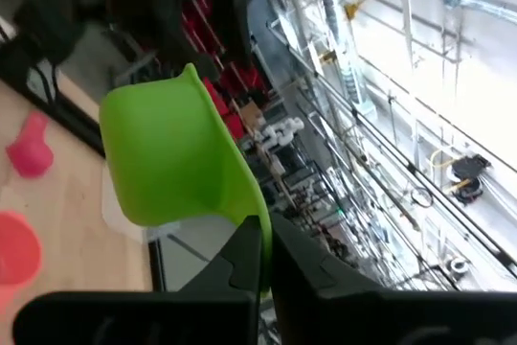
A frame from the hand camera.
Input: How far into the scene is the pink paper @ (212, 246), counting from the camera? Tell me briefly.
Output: There isn't a pink paper in this view.
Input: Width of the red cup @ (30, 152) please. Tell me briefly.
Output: That'd be about 2.3 inches.
